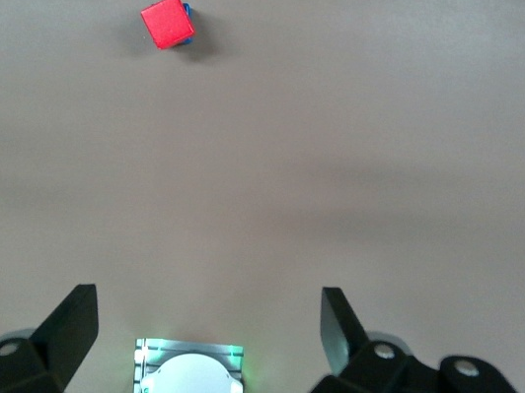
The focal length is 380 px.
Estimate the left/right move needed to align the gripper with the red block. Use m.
left by 0.071 m

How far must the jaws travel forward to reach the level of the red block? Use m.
approx. 0.313 m

